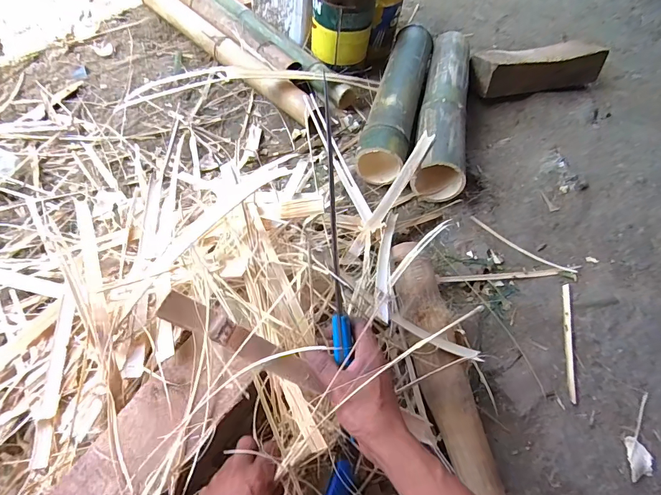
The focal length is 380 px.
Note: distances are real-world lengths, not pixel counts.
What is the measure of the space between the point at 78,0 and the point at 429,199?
1.40m

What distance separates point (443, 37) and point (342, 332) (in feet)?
3.75

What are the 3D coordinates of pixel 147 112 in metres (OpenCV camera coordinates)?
(-0.473, -0.350, 0.979)

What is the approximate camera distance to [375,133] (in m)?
0.85

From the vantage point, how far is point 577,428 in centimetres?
66.6

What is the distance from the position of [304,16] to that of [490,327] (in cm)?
99.4

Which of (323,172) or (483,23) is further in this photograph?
(483,23)

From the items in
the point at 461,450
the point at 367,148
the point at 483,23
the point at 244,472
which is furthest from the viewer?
the point at 483,23

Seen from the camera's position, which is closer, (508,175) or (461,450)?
(461,450)

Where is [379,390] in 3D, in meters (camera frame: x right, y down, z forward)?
(0.046, 0.134, 0.355)

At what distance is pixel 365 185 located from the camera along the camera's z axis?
35.59 inches

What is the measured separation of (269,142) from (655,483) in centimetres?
102.4

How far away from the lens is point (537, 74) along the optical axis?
1.18 m

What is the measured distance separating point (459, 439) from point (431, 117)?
2.309ft

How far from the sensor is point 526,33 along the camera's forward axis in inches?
60.55

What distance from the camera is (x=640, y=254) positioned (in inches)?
35.52

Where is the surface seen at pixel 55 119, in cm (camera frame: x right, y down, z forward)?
(-68.3, -31.8, 94.1)

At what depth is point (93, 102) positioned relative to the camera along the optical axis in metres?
0.98

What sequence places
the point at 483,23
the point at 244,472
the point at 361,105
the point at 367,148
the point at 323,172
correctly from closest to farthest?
the point at 244,472, the point at 367,148, the point at 323,172, the point at 361,105, the point at 483,23

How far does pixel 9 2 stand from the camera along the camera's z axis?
129.2cm

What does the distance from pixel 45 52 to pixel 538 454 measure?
1.57 meters

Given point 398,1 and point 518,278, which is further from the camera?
point 398,1

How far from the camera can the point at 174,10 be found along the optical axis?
1.19 m
